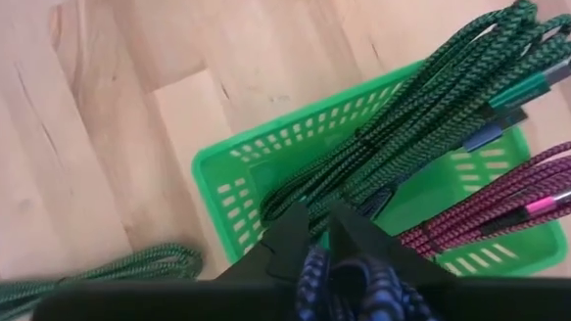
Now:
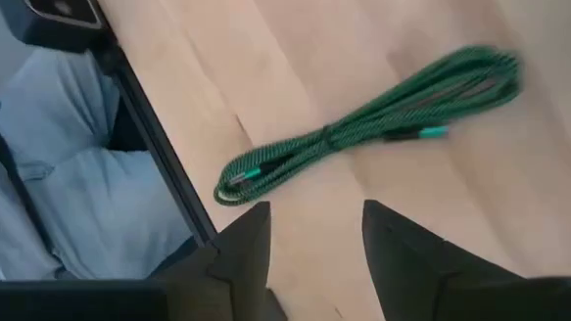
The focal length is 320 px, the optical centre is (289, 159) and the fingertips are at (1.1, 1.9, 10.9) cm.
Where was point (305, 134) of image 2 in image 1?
[48, 281]
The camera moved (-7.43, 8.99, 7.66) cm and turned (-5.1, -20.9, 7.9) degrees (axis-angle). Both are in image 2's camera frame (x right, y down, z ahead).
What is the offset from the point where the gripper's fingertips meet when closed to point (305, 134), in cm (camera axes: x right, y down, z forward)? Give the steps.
Match in image 1: (48, 281)
Lens distortion: small
Corrected for the turn = (48, 281) rotated by (5.1, 20.9, -7.9) degrees = (213, 251)
Shift in y = 251 − 134 = 117 px
Pixels from centre = 251 − 159 = 92 px
Depth = (focal length × move down − pixels from centre × move ahead) ÷ shift = (320 × 8.99 − 92 × 7.66) ÷ 117 = (2876.8 − 704.72) ÷ 117 = 2172.08 ÷ 117 = 18.6 cm
Right of the camera = (x − centre x) × depth ÷ focal length = (305 − 289) × 18.6 ÷ 320 = 0.9 cm
Down from the camera = (y − centre y) × depth ÷ focal length = (134 − 159) × 18.6 ÷ 320 = -1.5 cm
From the fingertips = (right, down, depth) − fingertips = (0.9, -1.5, 18.6) − (1.1, 1.9, 10.9) = (-0.2, -3.4, 7.7) cm
Between the fingers? no
